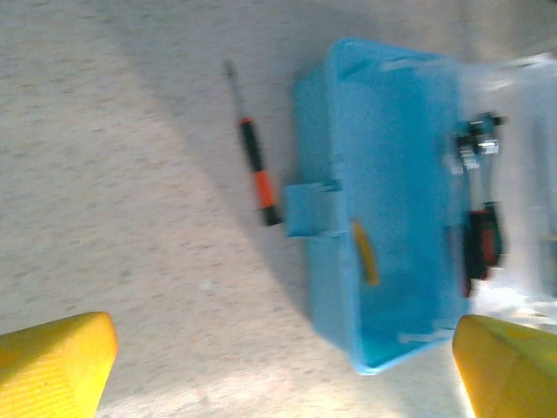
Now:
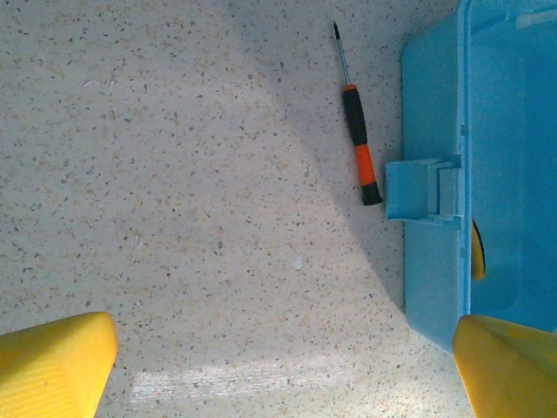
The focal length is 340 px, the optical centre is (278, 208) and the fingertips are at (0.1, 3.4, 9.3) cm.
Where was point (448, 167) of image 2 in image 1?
[331, 190]
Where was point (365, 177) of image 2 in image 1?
[265, 200]
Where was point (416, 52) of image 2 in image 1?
[303, 90]
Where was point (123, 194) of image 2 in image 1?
[14, 231]
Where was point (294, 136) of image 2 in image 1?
[196, 165]
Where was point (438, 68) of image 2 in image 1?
[317, 106]
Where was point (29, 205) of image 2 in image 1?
out of view
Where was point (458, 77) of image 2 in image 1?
[330, 116]
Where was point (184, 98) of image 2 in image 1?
[81, 133]
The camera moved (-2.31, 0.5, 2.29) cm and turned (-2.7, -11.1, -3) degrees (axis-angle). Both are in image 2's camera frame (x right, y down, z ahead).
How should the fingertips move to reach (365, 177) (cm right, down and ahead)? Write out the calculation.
Match in image 1: (265, 200)
Lens distortion: small
Without the rotation = (265, 200) rotated by (2.7, 11.1, 3) degrees = (332, 185)
Parallax in x = 332 − 365 = -33 px
Pixels from centre = 332 − 278 = 54 px
Depth = (focal length × move right − pixels from centre × move ahead) ÷ parallax = (340 × (-2.31) − 54 × 2.29) ÷ (-33) = (-785.4 − 123.66) ÷ (-33) = -909.06 ÷ (-33) = 27.5 cm
Right of the camera = (x − centre x) × depth ÷ focal length = (365 − 278) × 27.5 ÷ 340 = 7.0 cm
Down from the camera = (y − centre y) × depth ÷ focal length = (177 − 208) × 27.5 ÷ 340 = -2.5 cm
From the fingertips = (right, down, depth) − fingertips = (7.0, -2.5, 27.5) − (0.1, 3.4, 9.3) = (6.9, -5.9, 18.2) cm
Is that point where the fingertips would close? no
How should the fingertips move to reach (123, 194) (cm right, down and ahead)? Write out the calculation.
Match in image 1: (14, 231)
Lens distortion: small, but the shift is too small to rely on once the turn is undone
Depth ≈ 22.6 cm
Right of the camera = (x − centre x) × depth ÷ focal length = (123 − 278) × 22.6 ÷ 340 = -10.3 cm
Down from the camera = (y − centre y) × depth ÷ focal length = (194 − 208) × 22.6 ÷ 340 = -0.9 cm
From the fingertips = (right, down, depth) − fingertips = (-10.3, -0.9, 22.6) − (0.1, 3.4, 9.3) = (-10.4, -4.3, 13.3) cm
Is that point where the fingertips would close? no
